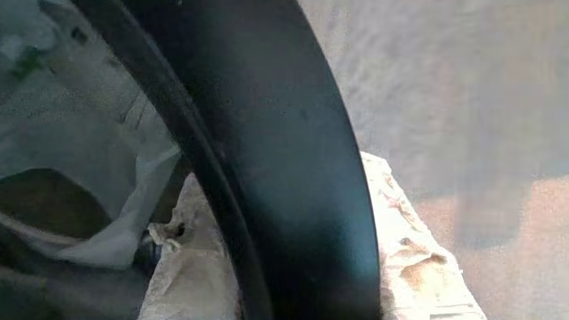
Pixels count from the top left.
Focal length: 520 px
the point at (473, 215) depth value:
749 millimeters
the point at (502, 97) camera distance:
709 millimeters
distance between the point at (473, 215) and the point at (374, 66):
266 millimeters
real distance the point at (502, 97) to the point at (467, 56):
81 millimeters
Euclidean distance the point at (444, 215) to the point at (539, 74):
220 millimeters
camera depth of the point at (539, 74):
715 millimeters
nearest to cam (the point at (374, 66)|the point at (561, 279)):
The point at (374, 66)
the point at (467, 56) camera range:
676 millimeters
